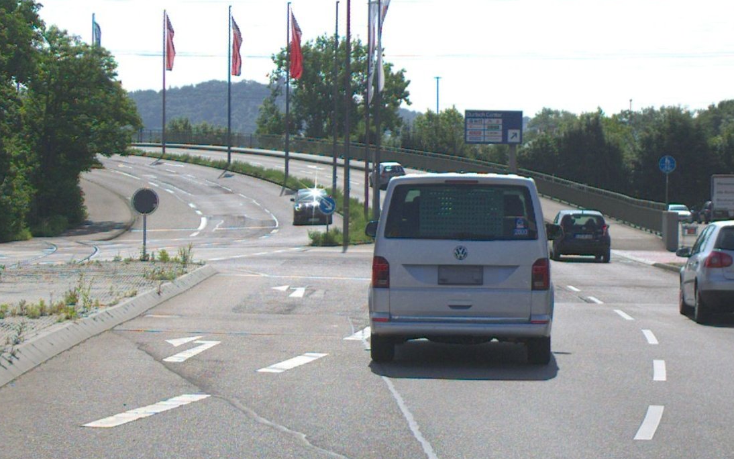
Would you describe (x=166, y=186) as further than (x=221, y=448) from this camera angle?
Yes

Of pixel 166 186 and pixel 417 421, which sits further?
pixel 166 186

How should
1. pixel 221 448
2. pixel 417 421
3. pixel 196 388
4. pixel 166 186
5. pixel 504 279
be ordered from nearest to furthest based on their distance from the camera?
pixel 221 448
pixel 417 421
pixel 196 388
pixel 504 279
pixel 166 186

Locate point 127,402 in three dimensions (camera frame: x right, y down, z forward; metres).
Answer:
(-1.87, 1.35, 17.86)

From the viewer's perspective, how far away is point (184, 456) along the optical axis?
1414cm

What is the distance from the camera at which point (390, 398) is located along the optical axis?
19056mm

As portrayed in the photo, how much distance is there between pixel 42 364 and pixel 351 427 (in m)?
5.36

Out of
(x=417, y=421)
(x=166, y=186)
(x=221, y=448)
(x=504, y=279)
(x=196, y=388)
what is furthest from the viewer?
(x=166, y=186)

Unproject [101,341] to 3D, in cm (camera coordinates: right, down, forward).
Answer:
(-290, 122, 2501)

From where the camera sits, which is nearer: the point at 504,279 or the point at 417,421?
the point at 417,421

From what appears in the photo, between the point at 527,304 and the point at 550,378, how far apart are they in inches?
34.1

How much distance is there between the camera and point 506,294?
22.2m

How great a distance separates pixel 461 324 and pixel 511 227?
1.06 metres

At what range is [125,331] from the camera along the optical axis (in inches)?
1083

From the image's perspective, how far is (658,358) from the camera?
24.7 metres

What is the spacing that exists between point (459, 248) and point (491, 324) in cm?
80

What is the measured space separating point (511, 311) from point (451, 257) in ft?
2.55

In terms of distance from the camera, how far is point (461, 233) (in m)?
22.4

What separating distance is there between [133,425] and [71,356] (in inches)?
257

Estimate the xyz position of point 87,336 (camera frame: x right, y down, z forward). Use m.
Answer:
(-3.03, 1.16, 24.84)

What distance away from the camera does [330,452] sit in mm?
14528

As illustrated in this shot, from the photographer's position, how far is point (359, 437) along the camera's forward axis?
1545 cm

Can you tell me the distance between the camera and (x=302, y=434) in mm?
15737
